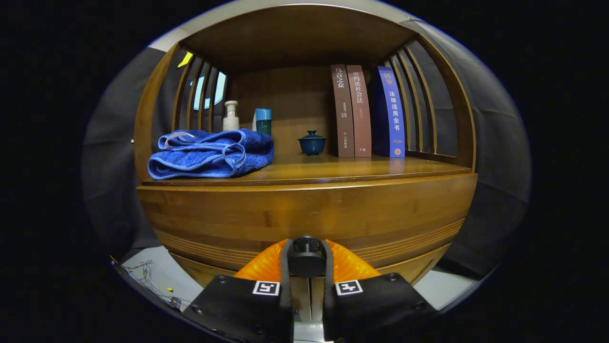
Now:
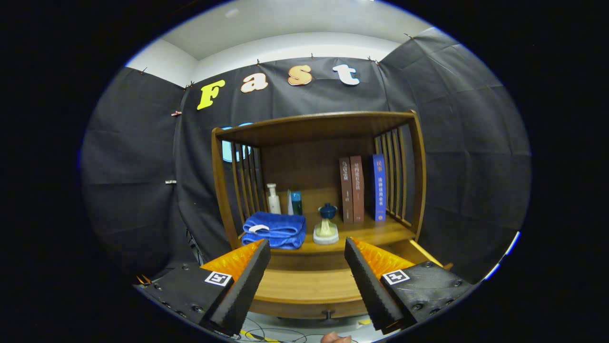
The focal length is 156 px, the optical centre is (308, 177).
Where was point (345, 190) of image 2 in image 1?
[341, 103]
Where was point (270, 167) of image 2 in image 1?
[238, 94]
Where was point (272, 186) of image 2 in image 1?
[231, 102]
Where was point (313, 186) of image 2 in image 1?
[293, 116]
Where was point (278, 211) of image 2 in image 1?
hidden
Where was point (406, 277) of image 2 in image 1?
on the gripper
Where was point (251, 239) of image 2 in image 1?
[160, 158]
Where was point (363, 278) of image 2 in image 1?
on the gripper
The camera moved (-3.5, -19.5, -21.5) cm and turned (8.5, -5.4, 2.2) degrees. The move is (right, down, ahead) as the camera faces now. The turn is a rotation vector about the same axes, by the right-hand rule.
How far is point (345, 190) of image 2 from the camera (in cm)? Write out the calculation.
In image 1: (341, 103)
Lens distortion: too large to triangulate
Estimated depth ≈ 53.3 cm
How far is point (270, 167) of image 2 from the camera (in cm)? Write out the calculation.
In image 1: (238, 94)
Lens distortion: too large to triangulate
Estimated depth ≈ 70.9 cm
